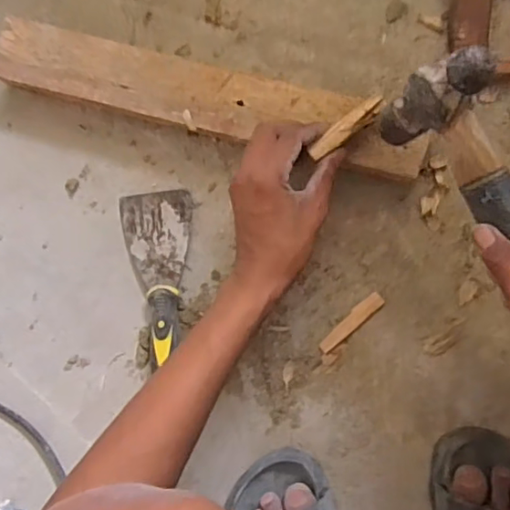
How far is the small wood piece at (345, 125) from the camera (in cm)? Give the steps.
Edge pixels: (310, 159), (381, 96)
Real size ~ 7.7 cm
Size in pixels = sqrt((381 - 310)**2 + (159 - 96)**2) = 95 px
Focal length ~ 570 px
Depth = focal length * real size / size in pixels = 570 * 7.7 / 95 = 46.2 cm
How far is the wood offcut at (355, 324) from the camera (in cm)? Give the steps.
Edge pixels: (320, 351), (381, 296)
Real size ~ 7.7 cm
Size in pixels = sqrt((381 - 320)**2 + (351 - 296)**2) = 82 px
Depth = focal length * real size / size in pixels = 570 * 7.7 / 82 = 53.5 cm
